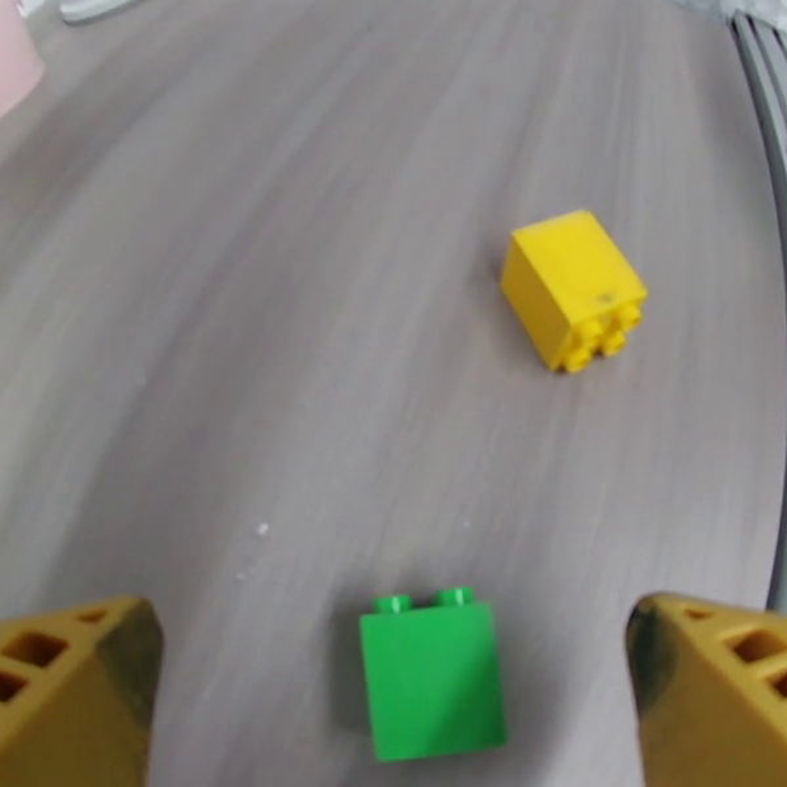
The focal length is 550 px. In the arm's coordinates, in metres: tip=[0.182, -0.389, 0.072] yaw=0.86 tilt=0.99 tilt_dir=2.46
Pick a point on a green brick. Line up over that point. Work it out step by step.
Green brick: at (434, 691)
Spot straight below the gripper: (398, 642)
Gap right in the picture ≈ 0.009 m
Gap up in the picture ≈ -0.013 m
Picture right, in the arm's axes = (cos(yaw), sin(yaw)) = (cos(0.86), sin(0.86)) = (0.652, 0.758)
Picture up, in the arm's axes = (-sin(yaw), cos(yaw)) = (-0.758, 0.652)
Move = gap right × picture right + gap up × picture up = 0.009 × (0.652, 0.758) + (-0.013) × (-0.758, 0.652) = (0.016, -0.002) m
Goal = tip + move = (0.182, -0.389) + (0.016, -0.002) = (0.198, -0.391) m
Length of the move = √(0.016² + (-0.002)²) = 0.016 m
Lined up before the move (within 0.02 m)? 0.016 < 0.02, so yes
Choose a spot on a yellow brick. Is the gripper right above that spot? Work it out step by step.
Yellow brick: at (571, 290)
Spot straight below the gripper: (398, 642)
Gap right in the picture ≈ 0.053 m
Gap up in the picture ≈ 0.096 m
Picture right, in the arm's axes = (cos(yaw), sin(yaw)) = (cos(0.86), sin(0.86)) = (0.652, 0.758)
Picture up, in the arm's axes = (-sin(yaw), cos(yaw)) = (-0.758, 0.652)
Move = gap right × picture right + gap up × picture up = 0.053 × (0.652, 0.758) + 0.096 × (-0.758, 0.652) = (-0.038, 0.103) m
Goal = tip + move = (0.182, -0.389) + (-0.038, 0.103) = (0.144, -0.286) m
Length of the move = √((-0.038)² + 0.103²) = 0.110 m
Lined up (within 0.02 m)? 0.110 ≥ 0.02, so no
